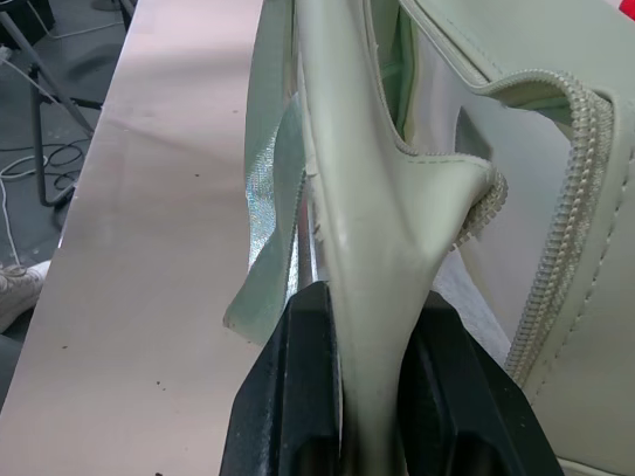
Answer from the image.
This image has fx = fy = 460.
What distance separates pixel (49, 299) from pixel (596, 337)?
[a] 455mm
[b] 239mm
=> [b]
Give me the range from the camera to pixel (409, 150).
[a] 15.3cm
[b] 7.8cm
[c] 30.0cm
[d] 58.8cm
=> [b]
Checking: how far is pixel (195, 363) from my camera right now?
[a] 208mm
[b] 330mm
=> [a]
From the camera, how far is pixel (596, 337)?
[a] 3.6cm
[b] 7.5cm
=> [b]
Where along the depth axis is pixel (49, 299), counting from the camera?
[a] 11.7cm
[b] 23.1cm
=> [b]
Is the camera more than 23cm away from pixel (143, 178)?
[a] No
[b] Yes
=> [b]
